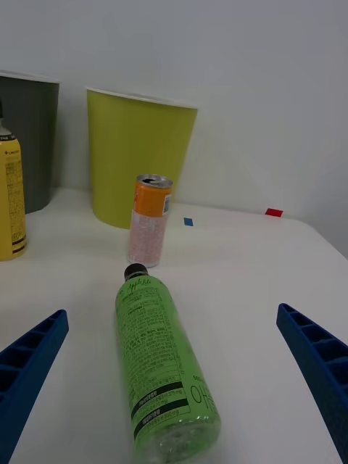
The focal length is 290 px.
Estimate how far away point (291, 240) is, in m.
0.63
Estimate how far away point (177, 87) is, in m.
0.58
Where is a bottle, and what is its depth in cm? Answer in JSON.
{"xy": [162, 355], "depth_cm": 22.7}
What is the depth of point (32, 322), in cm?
31.1
